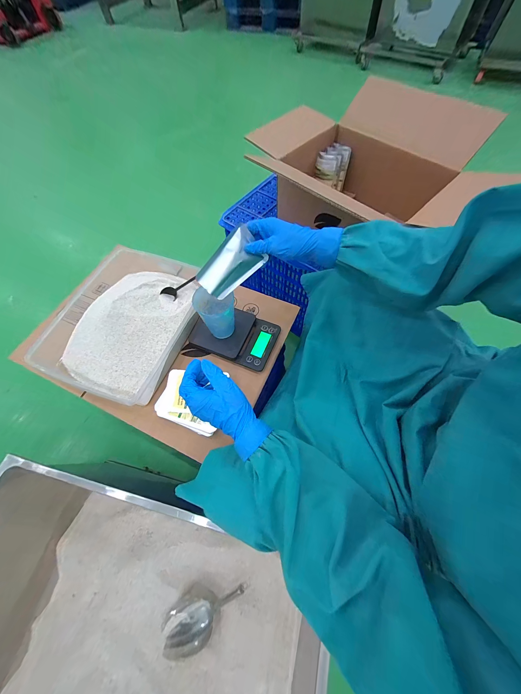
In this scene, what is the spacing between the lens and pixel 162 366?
0.513 m

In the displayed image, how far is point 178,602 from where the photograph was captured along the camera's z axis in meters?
0.578

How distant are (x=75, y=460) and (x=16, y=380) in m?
0.459

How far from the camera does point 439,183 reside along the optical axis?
63.5cm

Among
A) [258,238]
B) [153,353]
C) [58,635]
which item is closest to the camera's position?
[258,238]

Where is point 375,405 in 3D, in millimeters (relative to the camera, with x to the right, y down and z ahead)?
(214, 109, 441)

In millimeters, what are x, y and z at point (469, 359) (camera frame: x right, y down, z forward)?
(355, 22, 401)

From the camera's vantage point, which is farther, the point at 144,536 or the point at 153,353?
the point at 144,536

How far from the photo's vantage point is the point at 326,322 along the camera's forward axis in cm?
54.2

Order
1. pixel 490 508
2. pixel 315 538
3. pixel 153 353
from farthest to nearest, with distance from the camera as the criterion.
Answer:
pixel 153 353 → pixel 315 538 → pixel 490 508

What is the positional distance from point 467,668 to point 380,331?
42.3 cm

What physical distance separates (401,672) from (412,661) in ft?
0.056

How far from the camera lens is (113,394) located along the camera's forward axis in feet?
1.696

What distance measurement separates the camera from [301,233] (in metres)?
0.387

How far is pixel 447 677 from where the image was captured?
15.8 cm

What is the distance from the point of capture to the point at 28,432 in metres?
1.070

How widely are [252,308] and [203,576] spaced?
0.689 m

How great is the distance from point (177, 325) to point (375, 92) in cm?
79.0

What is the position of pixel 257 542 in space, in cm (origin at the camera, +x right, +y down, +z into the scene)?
(-0.4, 27.8, 33.5)

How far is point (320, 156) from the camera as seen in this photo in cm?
69.4

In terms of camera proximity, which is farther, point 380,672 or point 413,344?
point 413,344

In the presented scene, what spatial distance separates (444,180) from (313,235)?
530 mm

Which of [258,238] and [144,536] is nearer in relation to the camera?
[258,238]
